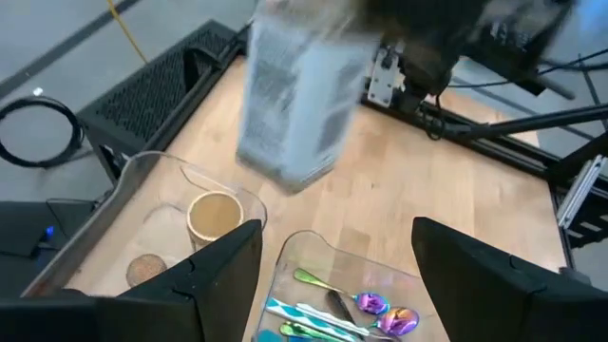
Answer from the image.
the tan-lidded jar at column 214, row 214 left-right relation to gripper: left
the tan-lidded jar at column 214, row 214 forward offset from the gripper tips along the gripper's pointing direction: 19.4 cm
